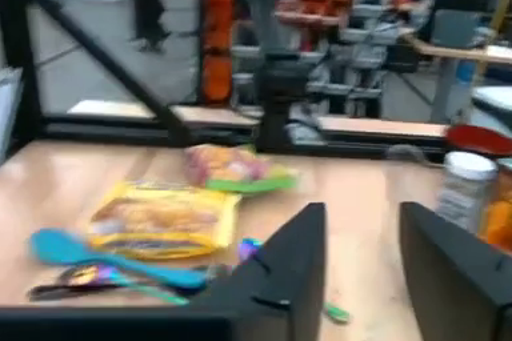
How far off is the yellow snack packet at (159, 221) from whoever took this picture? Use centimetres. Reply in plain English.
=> The depth of the yellow snack packet at (159, 221) is 42.6 centimetres.
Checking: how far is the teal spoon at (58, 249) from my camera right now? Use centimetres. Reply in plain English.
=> Measured from the camera, the teal spoon at (58, 249) is 41.0 centimetres away.
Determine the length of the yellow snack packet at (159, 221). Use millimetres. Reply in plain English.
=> In the real world, the longest dimension of the yellow snack packet at (159, 221) is about 139 millimetres.
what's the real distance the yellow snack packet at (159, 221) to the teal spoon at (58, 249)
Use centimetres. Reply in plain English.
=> The yellow snack packet at (159, 221) and the teal spoon at (58, 249) sit about 9.7 centimetres from each other.
